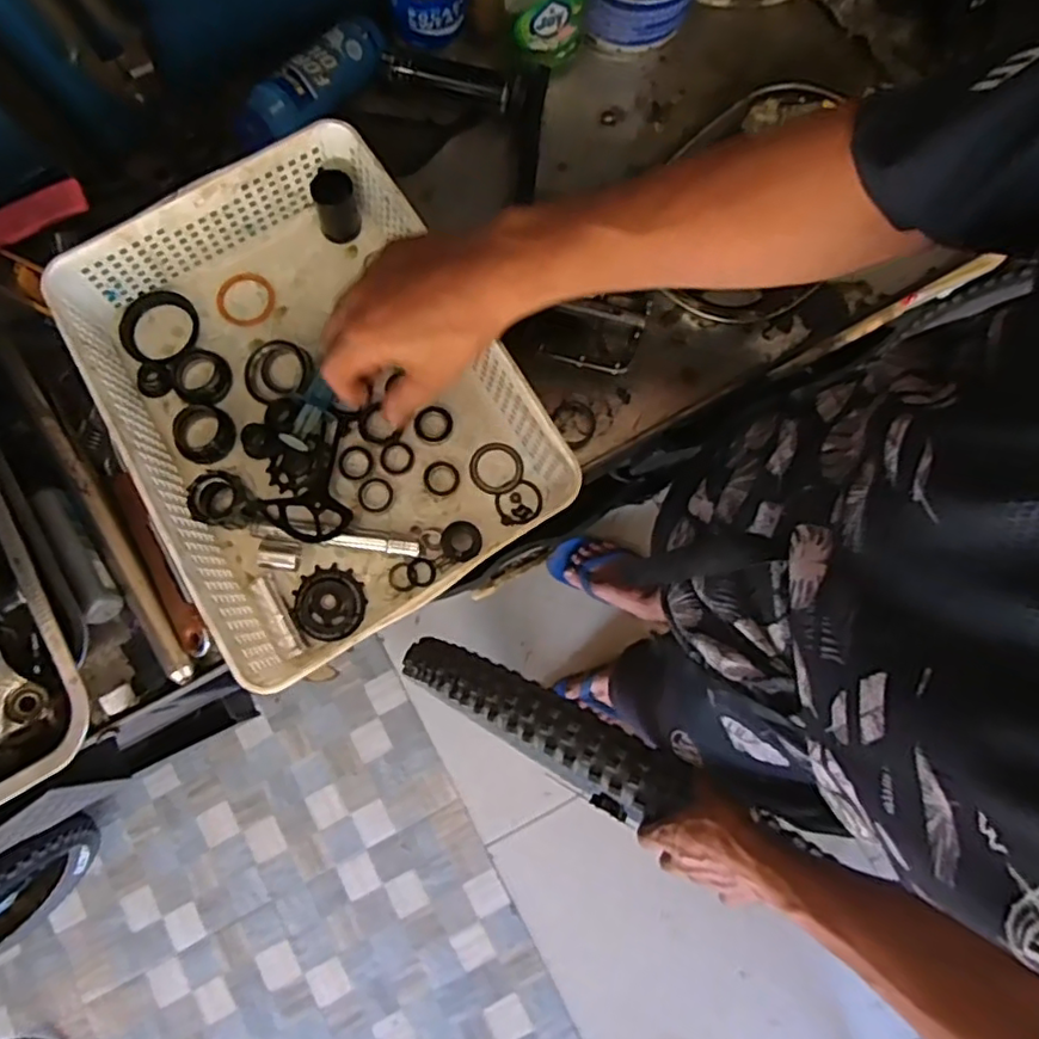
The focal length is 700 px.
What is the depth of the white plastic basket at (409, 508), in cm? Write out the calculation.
Endpoints: (188, 186), (424, 605)
Physical size ~ 34.5 cm
Size in pixels = sqrt((424 - 188)**2 + (605 - 186)**2) = 481 px
Depth = focal length * physical size / size in pixels = 700 * 34.5 / 481 = 50.2 cm
